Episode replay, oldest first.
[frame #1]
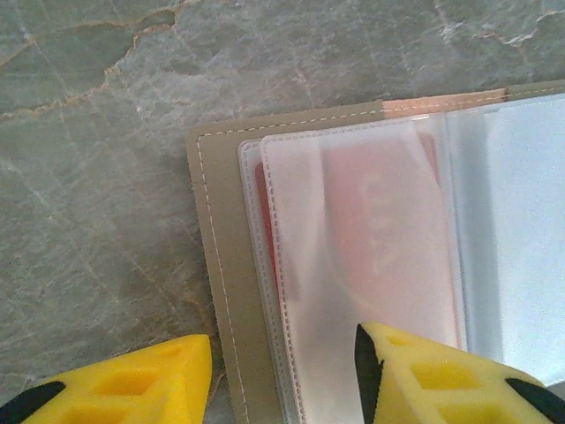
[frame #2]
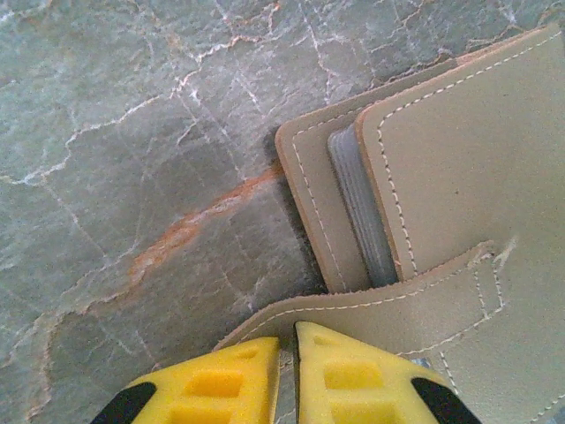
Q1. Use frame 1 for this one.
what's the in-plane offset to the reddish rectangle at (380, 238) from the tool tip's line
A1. 1.2 inches to the right, 0.7 inches up.

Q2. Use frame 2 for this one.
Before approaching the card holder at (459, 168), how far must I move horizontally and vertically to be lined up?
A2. 1.6 inches to the right, 1.8 inches up.

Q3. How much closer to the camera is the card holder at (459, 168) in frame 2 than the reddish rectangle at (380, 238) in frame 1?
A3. 1.1 inches.

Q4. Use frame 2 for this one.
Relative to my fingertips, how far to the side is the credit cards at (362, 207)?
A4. 0.7 inches to the right.

